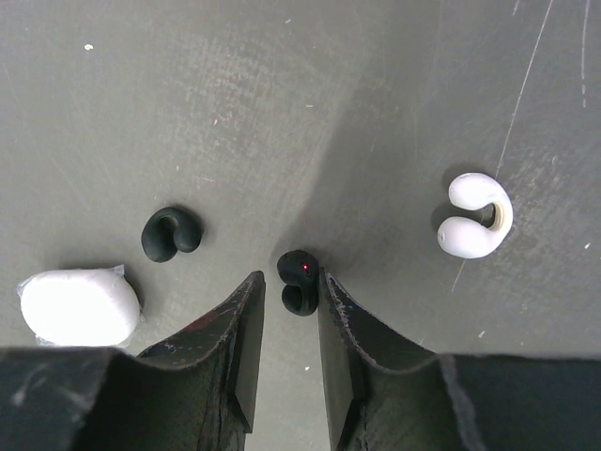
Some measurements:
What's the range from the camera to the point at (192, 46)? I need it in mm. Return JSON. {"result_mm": 137}
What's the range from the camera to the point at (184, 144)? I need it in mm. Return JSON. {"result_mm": 153}
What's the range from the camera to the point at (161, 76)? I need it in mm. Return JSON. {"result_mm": 145}
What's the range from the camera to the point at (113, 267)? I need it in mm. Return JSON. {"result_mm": 189}
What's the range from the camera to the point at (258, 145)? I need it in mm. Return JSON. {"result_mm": 143}
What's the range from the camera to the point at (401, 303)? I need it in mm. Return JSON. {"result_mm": 148}
